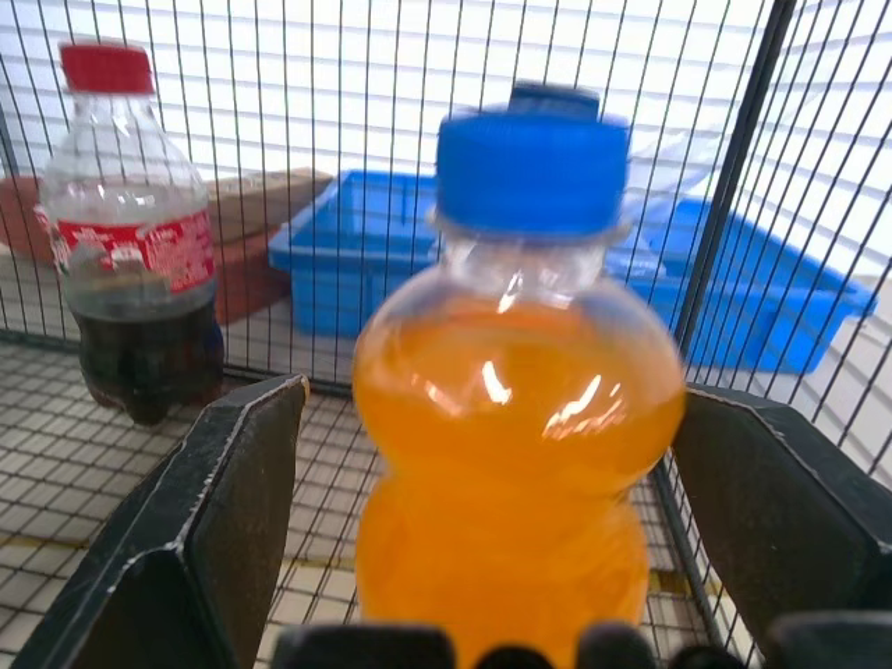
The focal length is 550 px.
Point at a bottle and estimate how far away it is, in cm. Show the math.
Pixel: (121, 212)
Edge pixels: (79, 43), (177, 402)
Span in pixels = sqrt((177 - 79)**2 + (402 - 43)**2) = 372 px
Physical span ~ 15.4 cm
Distance = focal length * physical span / span in pixels = 550 * 15.4 / 372 = 22.8 cm
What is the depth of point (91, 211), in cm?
21.7
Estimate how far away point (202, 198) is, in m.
0.24
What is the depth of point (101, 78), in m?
0.21
